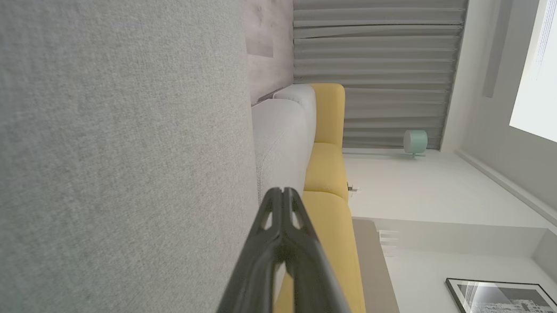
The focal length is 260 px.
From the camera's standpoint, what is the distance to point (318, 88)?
2779 millimetres

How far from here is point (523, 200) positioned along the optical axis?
2.12 m

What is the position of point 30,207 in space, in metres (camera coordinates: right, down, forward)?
(-0.097, 0.020, 0.097)

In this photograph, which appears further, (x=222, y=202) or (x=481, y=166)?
(x=481, y=166)

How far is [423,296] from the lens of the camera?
1560 mm

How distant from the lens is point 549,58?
214.9 centimetres

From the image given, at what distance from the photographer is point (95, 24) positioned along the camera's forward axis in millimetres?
127

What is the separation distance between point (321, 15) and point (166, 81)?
11.707ft

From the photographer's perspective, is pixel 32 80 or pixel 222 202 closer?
pixel 32 80

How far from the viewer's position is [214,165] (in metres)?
0.25

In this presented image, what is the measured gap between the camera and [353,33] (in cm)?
327.8

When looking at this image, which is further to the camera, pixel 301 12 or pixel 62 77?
pixel 301 12

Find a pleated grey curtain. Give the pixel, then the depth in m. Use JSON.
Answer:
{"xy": [377, 54], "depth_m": 3.301}

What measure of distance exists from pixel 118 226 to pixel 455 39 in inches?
155.53

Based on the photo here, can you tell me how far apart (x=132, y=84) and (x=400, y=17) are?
3715mm

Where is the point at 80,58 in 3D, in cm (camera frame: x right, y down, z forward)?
(-9.0, -4.4, 11.8)

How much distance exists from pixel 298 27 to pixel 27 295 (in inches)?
145.15

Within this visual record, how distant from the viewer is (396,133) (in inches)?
140.32
